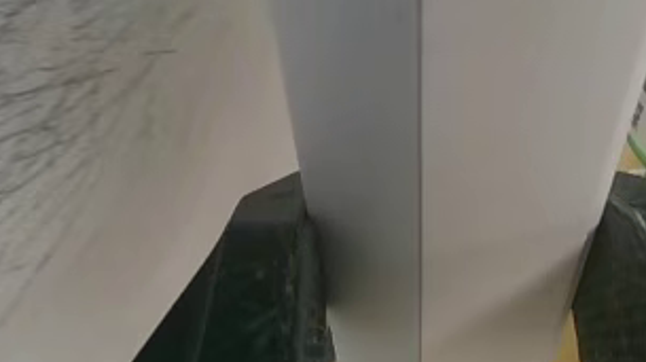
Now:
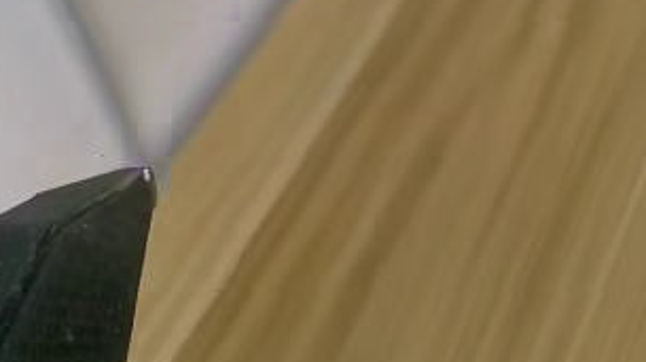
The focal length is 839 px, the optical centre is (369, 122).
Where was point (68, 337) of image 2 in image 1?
on the gripper
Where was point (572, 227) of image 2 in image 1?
out of view
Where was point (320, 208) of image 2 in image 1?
out of view
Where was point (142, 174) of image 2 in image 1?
on the gripper
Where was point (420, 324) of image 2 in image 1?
out of view
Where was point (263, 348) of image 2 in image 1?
out of view
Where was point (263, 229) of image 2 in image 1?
out of view
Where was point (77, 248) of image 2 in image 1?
on the gripper
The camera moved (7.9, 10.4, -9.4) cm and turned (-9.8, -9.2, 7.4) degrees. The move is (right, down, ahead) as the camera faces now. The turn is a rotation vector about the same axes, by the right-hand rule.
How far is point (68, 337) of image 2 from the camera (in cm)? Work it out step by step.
Match in image 1: it moves with the camera, so can't triangulate
Depth by eye ≈ 7.5 cm
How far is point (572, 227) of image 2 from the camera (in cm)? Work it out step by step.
Match in image 1: out of view, so can't triangulate
Depth by eye ≈ 34.6 cm
